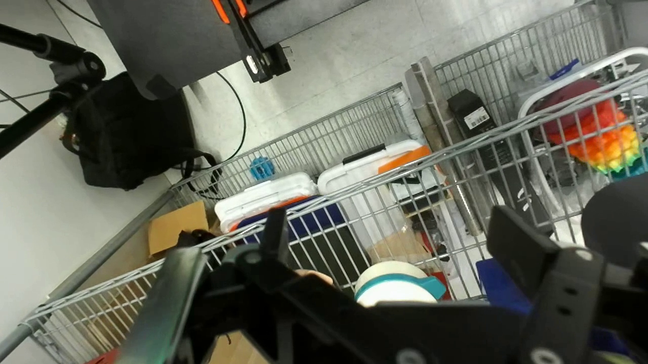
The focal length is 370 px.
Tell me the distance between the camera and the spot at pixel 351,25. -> Roughly 110.1 cm
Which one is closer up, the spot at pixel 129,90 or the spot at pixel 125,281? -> The spot at pixel 125,281
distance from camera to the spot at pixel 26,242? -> Roughly 80.2 cm
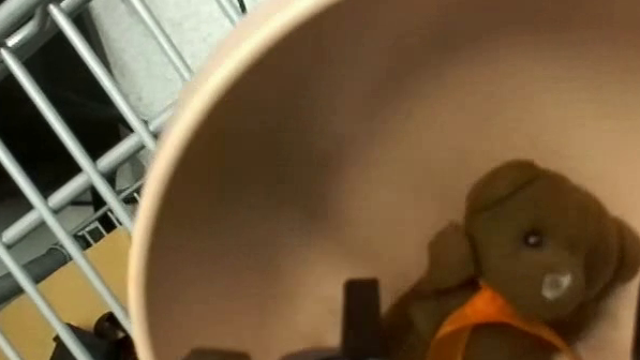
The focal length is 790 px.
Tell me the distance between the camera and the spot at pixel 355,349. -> Roughly 13.0 cm
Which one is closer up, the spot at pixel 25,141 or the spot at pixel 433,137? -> The spot at pixel 433,137
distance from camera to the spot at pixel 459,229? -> Roughly 18.2 cm
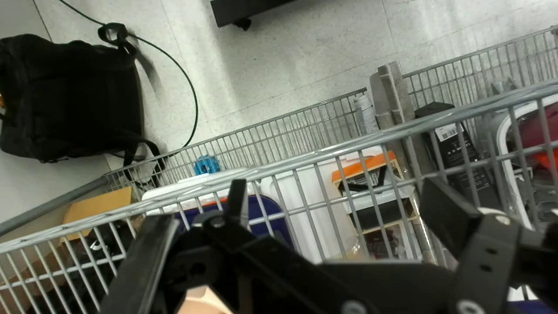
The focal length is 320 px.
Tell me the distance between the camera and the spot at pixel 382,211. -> Roughly 65.3 cm
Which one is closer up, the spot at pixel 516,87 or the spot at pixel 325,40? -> The spot at pixel 516,87
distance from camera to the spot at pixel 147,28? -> Roughly 100.1 cm
